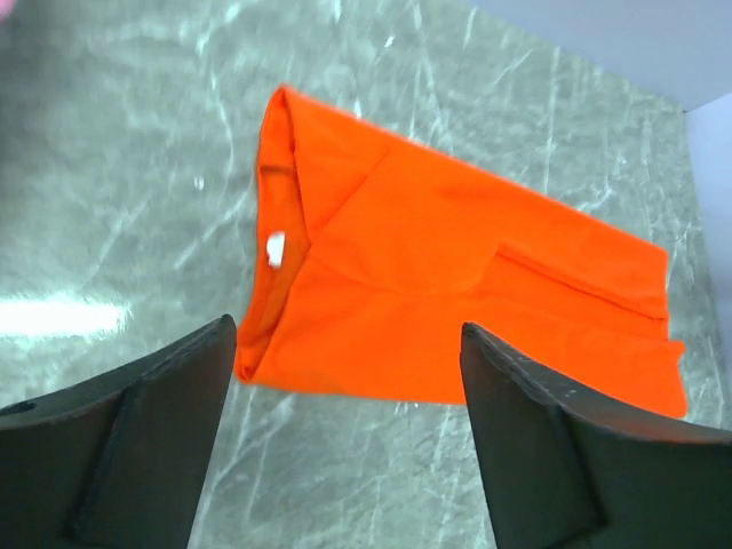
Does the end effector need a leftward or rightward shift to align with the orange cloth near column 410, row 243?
right
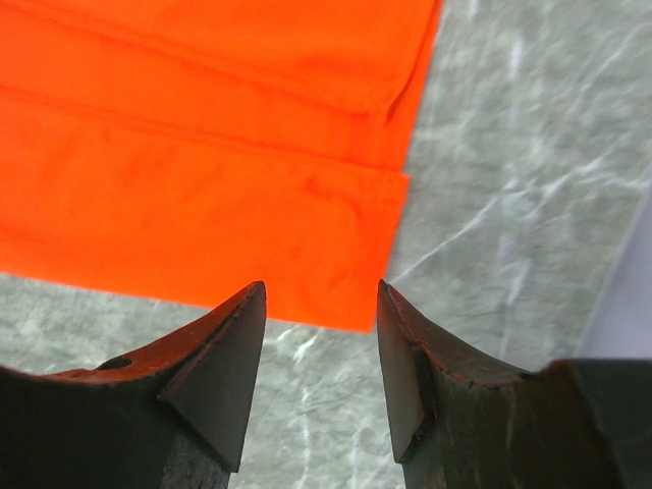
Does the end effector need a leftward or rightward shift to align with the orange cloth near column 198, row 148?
left
